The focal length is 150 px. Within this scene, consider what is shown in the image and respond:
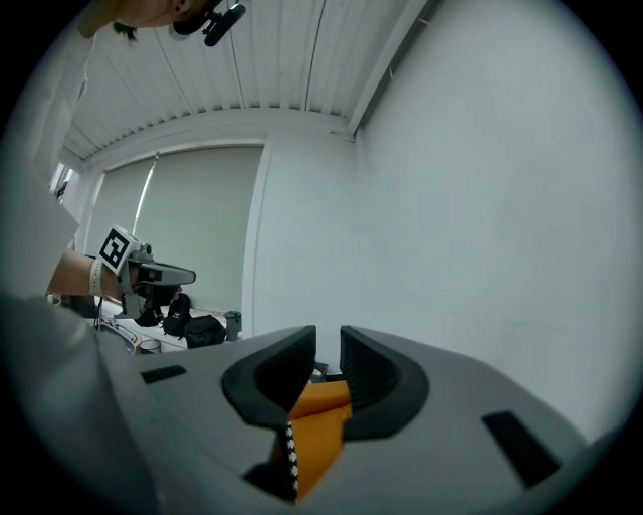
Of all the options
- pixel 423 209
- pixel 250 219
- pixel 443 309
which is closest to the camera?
pixel 443 309

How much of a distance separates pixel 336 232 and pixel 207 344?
1.47 metres

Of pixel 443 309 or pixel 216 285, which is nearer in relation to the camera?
pixel 443 309

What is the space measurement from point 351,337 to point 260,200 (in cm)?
141.3

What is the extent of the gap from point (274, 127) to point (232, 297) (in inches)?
73.36

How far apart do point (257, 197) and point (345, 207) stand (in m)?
0.80

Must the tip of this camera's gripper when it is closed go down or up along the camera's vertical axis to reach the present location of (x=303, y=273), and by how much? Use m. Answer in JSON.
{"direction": "down", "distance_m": 0.103}

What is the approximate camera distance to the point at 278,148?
1344 millimetres

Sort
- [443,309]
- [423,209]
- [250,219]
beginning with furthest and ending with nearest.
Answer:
1. [250,219]
2. [423,209]
3. [443,309]

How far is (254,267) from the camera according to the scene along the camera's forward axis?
1191 millimetres

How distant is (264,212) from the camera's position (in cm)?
125.0

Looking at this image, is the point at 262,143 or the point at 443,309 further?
the point at 262,143

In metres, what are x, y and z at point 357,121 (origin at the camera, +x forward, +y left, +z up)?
(1.308, -0.344, 1.430)

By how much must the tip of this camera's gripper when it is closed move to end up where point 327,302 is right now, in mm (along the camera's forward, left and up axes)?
(1127, -23, -348)

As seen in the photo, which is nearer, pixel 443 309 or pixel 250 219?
pixel 443 309

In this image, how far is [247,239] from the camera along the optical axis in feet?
3.96

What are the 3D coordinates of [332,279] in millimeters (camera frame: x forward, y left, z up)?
(1263, -59, -210)

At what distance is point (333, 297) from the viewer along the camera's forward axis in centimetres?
124.5

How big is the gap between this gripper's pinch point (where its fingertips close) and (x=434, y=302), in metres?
0.69

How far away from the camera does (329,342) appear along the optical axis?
1.19 metres

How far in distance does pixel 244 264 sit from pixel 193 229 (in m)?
0.76

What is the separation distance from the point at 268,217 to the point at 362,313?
1146 mm

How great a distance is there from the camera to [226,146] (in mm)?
1426

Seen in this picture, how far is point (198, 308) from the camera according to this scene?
1.21 meters

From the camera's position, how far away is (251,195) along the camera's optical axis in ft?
4.63

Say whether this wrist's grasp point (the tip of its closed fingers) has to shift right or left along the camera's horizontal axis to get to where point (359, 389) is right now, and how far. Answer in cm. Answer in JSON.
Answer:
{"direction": "right", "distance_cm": 3.0}

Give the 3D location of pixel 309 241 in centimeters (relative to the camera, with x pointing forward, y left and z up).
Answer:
(127.7, 12.8, 10.4)
